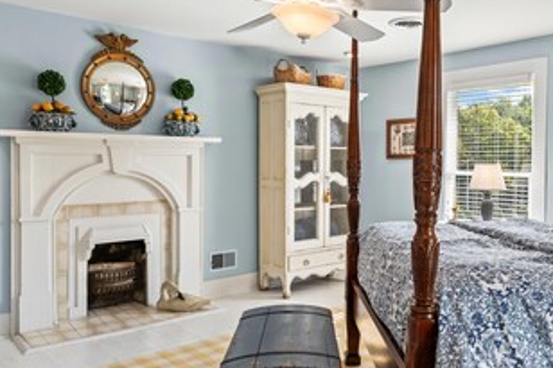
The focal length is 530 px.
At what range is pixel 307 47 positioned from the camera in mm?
5089

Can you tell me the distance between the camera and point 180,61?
15.9 ft

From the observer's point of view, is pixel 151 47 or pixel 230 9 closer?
pixel 230 9

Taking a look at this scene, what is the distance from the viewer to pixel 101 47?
4.50 m

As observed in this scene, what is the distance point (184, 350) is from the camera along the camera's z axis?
3745 mm

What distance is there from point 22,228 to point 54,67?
121 cm

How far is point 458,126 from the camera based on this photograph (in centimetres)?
503

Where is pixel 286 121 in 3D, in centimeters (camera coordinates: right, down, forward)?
(12, -58, 496)

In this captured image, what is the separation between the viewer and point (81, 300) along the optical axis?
4.50m

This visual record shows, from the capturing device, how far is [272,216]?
17.0 ft

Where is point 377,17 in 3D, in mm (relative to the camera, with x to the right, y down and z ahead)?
(775, -1254, 3913)

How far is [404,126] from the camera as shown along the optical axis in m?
5.55

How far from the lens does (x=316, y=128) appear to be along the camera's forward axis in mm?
5196

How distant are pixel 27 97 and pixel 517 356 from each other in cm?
387

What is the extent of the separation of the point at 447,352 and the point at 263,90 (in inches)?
153

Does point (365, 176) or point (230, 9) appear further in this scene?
point (365, 176)

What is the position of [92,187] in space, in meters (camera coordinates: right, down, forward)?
(-1.40, 0.03, 4.48)

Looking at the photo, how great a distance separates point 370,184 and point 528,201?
1959 millimetres

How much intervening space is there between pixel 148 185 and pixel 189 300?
1030mm

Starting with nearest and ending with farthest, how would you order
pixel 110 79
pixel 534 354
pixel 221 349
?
pixel 534 354 → pixel 221 349 → pixel 110 79

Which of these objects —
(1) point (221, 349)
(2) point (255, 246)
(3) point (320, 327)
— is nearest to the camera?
(3) point (320, 327)

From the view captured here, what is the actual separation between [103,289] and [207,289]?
0.87 metres

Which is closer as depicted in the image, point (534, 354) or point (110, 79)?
point (534, 354)
